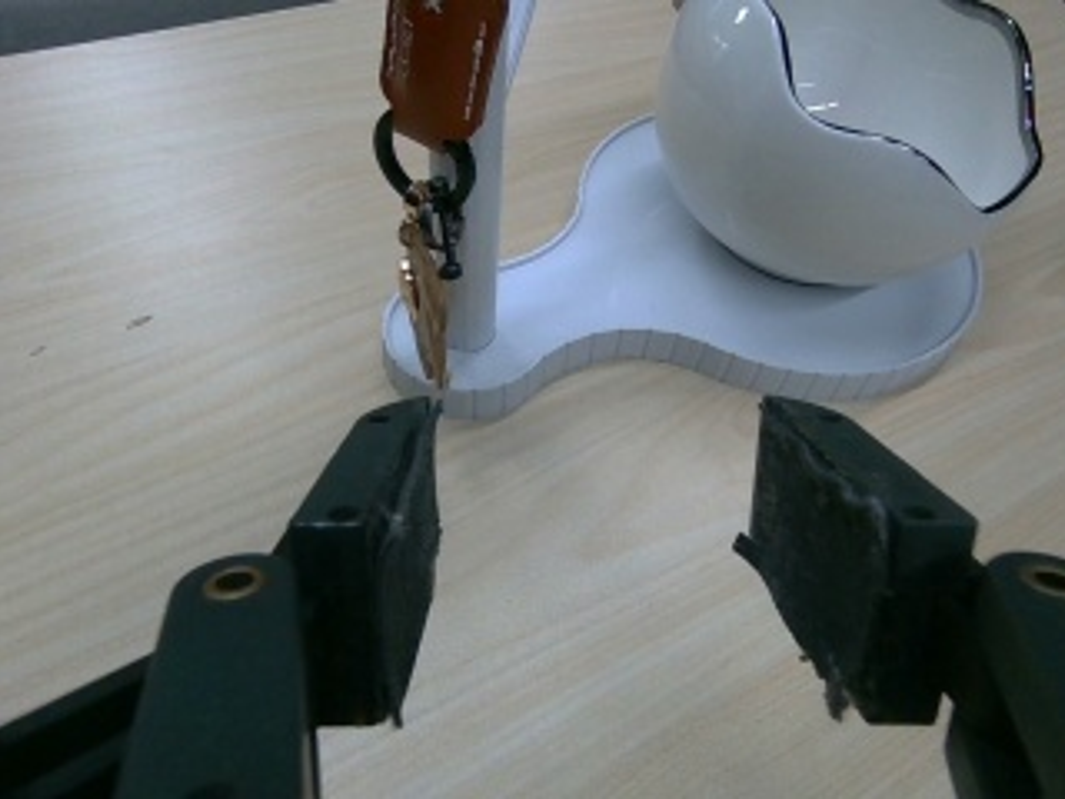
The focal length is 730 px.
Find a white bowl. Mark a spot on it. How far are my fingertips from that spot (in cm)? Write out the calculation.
Where the fingertips would meet: pixel (600, 447), depth ~ 11.4 cm
White bowl: pixel (850, 141), depth ~ 20.4 cm
Ahead = object depth - fingertip depth = 20.4 - 11.4 = 9.0 cm
Right of the fingertips ~ 7.9 cm
Down from the fingertips ~ -8.1 cm
Distance = sqrt(ahead**2 + right**2 + down**2) = sqrt(9.0**2 + 7.9**2 + (-8.1)**2) = 14.5 cm
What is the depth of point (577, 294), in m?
0.26
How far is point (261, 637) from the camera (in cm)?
6.1
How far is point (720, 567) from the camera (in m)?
0.22
